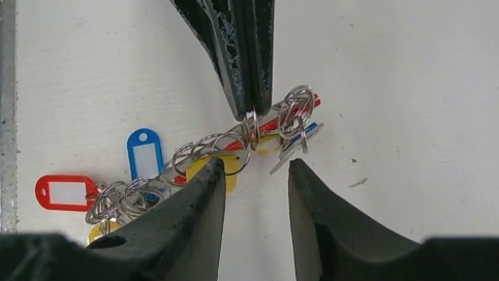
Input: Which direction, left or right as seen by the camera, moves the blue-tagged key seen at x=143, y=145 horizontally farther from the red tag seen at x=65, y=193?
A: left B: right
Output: B
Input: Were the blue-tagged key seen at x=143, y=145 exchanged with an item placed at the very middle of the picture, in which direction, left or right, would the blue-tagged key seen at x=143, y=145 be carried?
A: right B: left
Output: A
